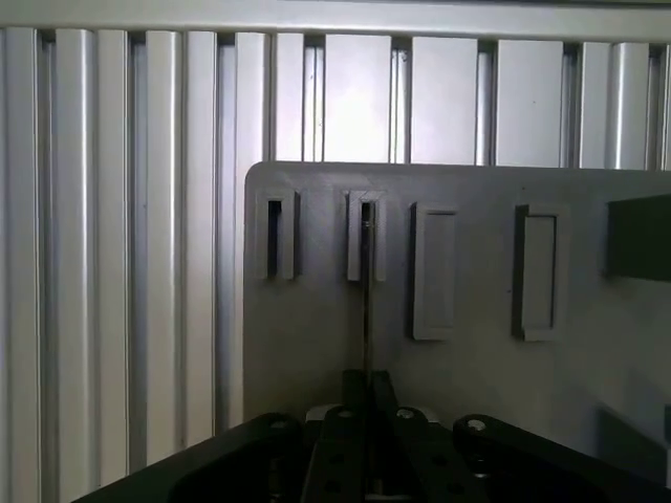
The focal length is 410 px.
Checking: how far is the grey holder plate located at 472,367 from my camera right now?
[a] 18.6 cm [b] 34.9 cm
a

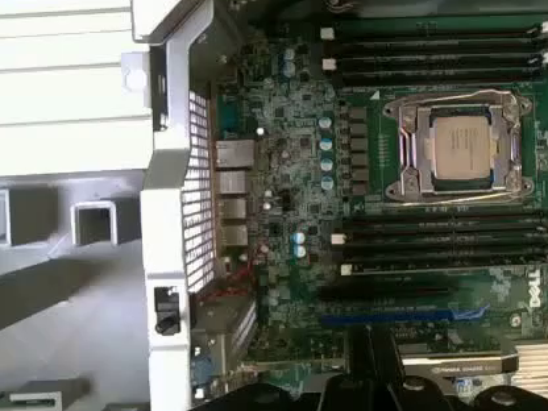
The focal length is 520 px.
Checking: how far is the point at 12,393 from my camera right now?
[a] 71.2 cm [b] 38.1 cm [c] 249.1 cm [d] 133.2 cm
b

